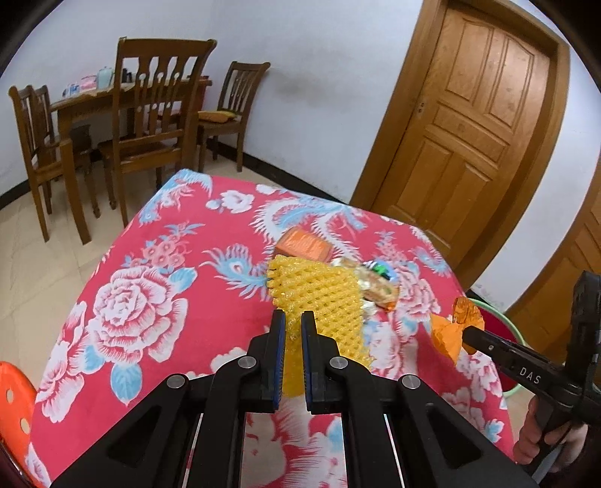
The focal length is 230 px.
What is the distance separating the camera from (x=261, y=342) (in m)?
0.091

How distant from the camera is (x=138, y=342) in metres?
0.165

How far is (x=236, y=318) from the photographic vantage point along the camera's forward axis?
0.217m

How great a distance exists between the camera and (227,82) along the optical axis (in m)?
1.418

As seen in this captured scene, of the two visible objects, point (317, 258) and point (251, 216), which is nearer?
point (317, 258)

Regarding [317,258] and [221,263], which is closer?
[317,258]

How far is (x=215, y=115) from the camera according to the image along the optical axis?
134.5 cm

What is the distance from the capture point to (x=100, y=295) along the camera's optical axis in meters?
0.180

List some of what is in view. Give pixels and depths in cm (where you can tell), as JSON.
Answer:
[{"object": "orange wrapper", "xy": [449, 330], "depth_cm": 17.6}, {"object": "wooden door", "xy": [473, 113]}, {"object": "flowered red tablecloth", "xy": [150, 300], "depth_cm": 20.0}, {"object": "yellow foam fruit net", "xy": [319, 297]}, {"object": "orange stool", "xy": [15, 402]}]

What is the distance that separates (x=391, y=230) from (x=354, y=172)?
1052 mm

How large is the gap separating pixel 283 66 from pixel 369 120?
0.778 meters

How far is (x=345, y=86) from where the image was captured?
1121 millimetres

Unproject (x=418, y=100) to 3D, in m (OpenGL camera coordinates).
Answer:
(0.805, 1.029, -1.104)

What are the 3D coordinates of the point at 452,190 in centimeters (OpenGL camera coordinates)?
(102.0, 43.6, -121.7)

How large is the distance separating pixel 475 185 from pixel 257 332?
1560 mm

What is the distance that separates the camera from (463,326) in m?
0.181

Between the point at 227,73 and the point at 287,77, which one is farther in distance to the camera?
the point at 227,73

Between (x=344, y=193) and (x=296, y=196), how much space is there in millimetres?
1127
